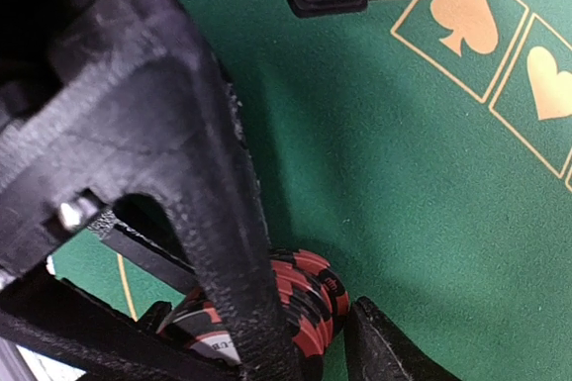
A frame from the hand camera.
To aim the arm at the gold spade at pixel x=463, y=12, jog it 7.8 cm to the right and 8.8 cm up.
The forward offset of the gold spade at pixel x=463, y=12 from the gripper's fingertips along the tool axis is 5.5 cm.
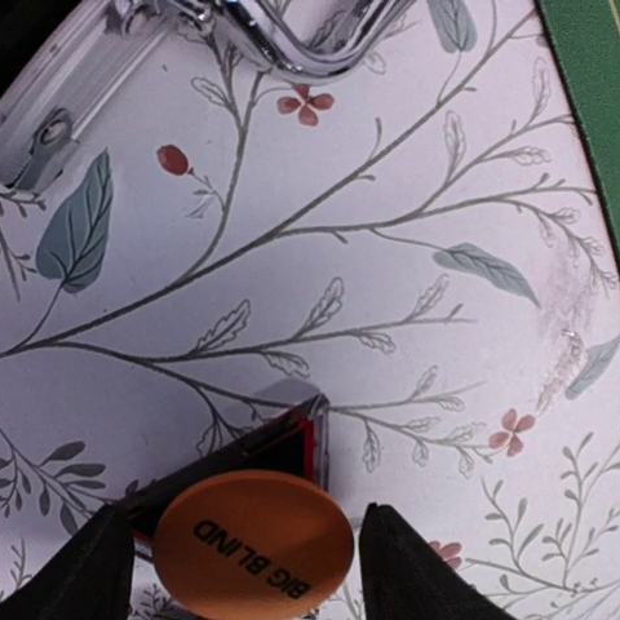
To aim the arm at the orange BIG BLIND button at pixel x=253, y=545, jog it 0.2 cm to the right and 0.3 cm down.
